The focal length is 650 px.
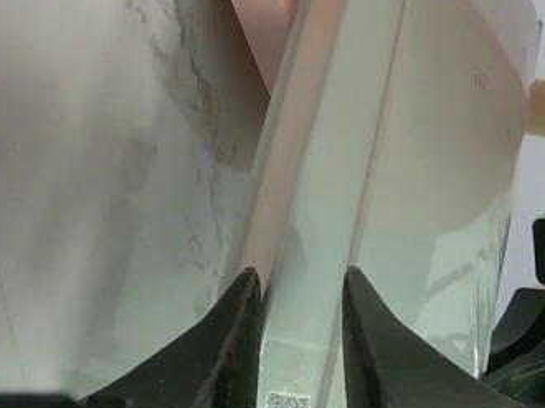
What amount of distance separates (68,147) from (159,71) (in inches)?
1.59

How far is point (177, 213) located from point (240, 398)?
129 mm

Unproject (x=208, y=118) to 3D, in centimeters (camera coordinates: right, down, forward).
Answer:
(-2.0, -2.8, 20.9)

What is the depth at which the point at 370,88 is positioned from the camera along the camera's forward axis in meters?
0.177

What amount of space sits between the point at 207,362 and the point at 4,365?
0.218ft

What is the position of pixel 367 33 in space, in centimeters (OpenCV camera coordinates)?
(2.6, -4.6, 17.4)

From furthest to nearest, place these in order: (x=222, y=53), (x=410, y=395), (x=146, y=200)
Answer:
(x=222, y=53) → (x=146, y=200) → (x=410, y=395)

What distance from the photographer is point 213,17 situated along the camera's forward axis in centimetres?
19.7

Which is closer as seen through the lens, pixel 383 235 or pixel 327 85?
pixel 327 85

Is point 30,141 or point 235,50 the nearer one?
point 30,141

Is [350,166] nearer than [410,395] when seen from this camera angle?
No

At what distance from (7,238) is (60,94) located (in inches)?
1.23

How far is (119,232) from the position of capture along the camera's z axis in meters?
0.171

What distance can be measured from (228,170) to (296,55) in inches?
3.20

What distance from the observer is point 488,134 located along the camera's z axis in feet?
0.852

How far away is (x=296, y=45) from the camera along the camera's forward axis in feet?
0.531

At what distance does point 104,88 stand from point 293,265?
60 mm

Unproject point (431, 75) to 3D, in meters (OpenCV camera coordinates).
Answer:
(0.052, -0.042, 0.209)

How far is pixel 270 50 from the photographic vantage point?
18.9 cm

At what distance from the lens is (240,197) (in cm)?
25.2

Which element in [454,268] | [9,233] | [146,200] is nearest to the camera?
[9,233]

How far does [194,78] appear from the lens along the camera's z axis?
19.3 cm

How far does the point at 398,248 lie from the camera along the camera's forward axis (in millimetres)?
197
